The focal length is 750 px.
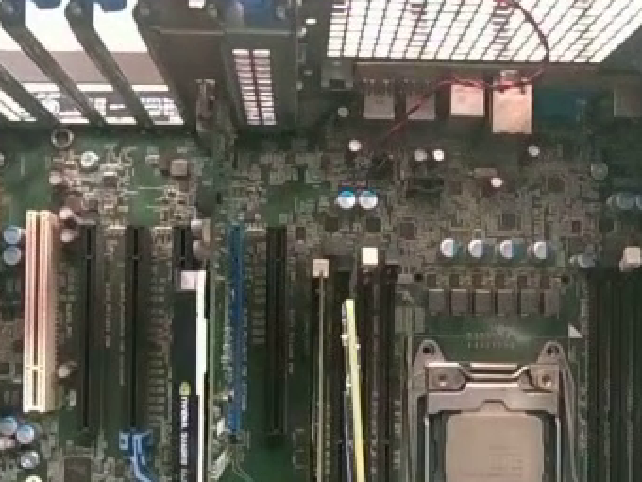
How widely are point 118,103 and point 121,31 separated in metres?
0.065

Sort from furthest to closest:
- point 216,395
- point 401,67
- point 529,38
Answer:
point 401,67 > point 529,38 > point 216,395

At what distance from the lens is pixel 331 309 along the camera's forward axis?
32.8 centimetres

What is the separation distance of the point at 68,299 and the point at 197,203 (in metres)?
0.095

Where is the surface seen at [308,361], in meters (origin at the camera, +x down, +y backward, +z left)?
(0.054, -0.327, 0.005)

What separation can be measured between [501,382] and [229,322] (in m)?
0.123

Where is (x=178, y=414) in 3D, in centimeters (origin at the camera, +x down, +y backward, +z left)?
(6.1, -25.7, 5.0)

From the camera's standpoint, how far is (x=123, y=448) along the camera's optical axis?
1.002 ft

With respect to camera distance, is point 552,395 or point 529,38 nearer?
point 529,38

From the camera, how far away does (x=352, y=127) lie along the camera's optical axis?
1.119 ft

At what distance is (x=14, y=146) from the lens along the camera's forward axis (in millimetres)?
337

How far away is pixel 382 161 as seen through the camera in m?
0.335

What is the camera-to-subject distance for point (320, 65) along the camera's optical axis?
0.314 m

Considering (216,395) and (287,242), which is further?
(287,242)

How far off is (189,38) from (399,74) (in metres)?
0.111

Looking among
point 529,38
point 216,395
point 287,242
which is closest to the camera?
point 216,395

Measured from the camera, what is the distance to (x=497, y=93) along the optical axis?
0.317 metres

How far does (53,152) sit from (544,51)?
21.2 cm

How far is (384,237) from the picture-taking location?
1.105 feet

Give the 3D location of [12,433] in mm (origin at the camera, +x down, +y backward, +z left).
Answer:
(83, -313, 133)

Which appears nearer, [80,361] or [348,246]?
[80,361]

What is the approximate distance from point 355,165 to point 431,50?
6.3 cm

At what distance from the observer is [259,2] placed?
0.748 feet
